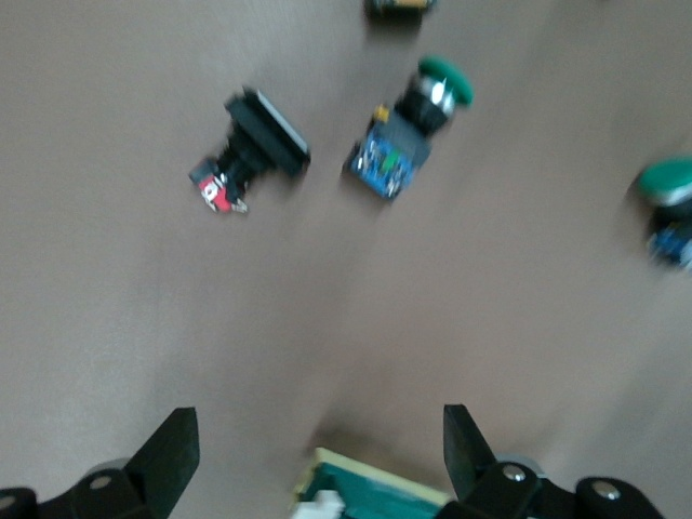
Exercise: find the lateral displacement from the fingertips to the switch at (x=374, y=502).
A: left 2.9 cm B: right 2.9 cm
=> B: right 2.9 cm
Going 4.6 cm along the direction the fingers point: short of the switch at (x=374, y=502) still?
A: No B: Yes
=> B: Yes
